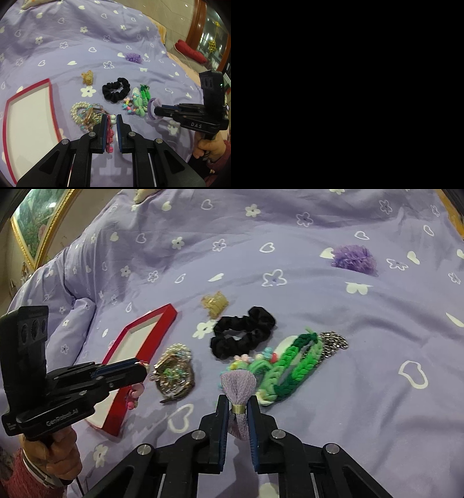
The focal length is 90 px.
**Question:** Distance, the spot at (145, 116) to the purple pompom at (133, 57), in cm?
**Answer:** About 27.7 cm.

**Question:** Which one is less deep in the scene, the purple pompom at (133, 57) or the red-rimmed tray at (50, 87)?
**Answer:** The red-rimmed tray.

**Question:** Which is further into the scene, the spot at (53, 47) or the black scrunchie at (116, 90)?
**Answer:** The spot at (53, 47).

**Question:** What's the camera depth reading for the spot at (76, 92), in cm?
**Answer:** About 23.5 cm.

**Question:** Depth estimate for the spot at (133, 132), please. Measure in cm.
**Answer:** About 8.0 cm.

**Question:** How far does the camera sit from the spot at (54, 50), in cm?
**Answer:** About 31.7 cm.

